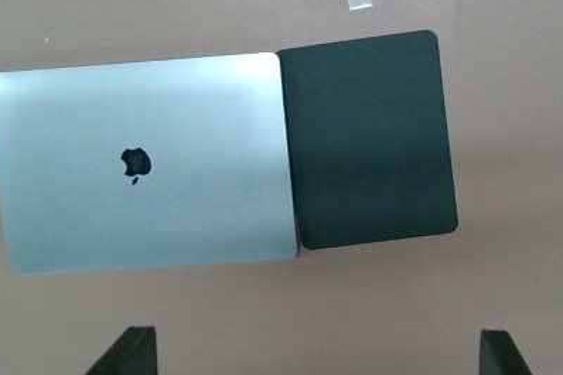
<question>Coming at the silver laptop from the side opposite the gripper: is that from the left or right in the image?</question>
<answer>left</answer>
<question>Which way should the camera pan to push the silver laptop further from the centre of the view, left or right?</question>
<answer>right</answer>
